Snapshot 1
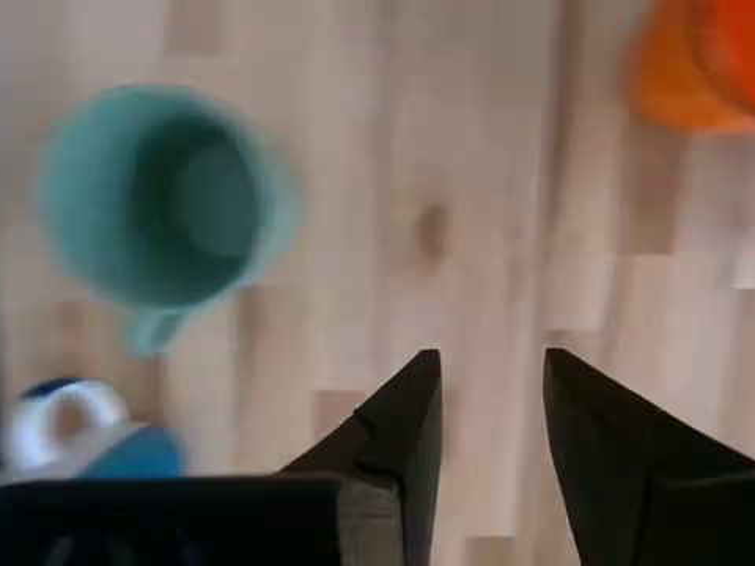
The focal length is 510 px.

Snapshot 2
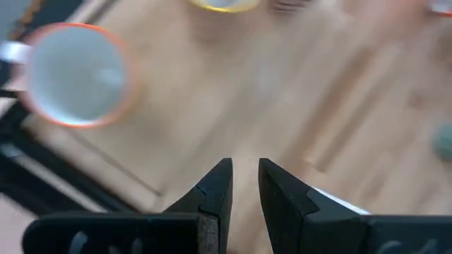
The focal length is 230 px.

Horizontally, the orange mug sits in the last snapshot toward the left.
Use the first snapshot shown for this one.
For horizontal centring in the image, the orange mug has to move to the left.
